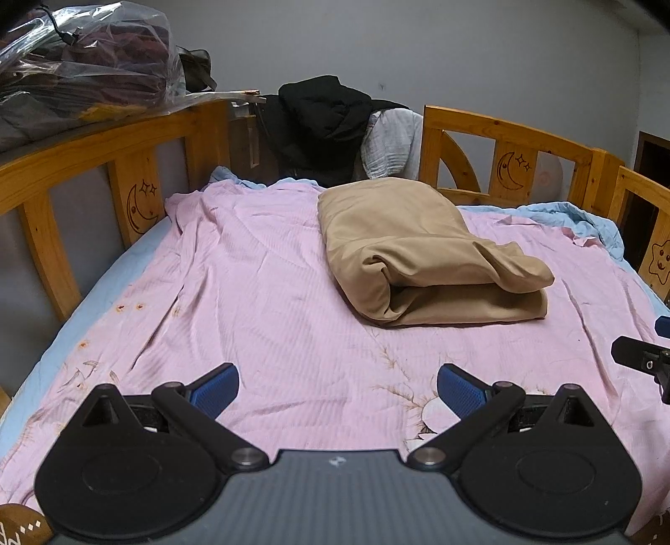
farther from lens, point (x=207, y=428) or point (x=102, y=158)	Point (x=102, y=158).
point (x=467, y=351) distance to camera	31.3 cm.
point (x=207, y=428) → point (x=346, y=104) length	101.4 cm.
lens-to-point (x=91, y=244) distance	36.4 cm.
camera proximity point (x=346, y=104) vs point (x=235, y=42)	Point (x=346, y=104).
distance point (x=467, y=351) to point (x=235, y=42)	256.4 cm.
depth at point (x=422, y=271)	31.6 cm.
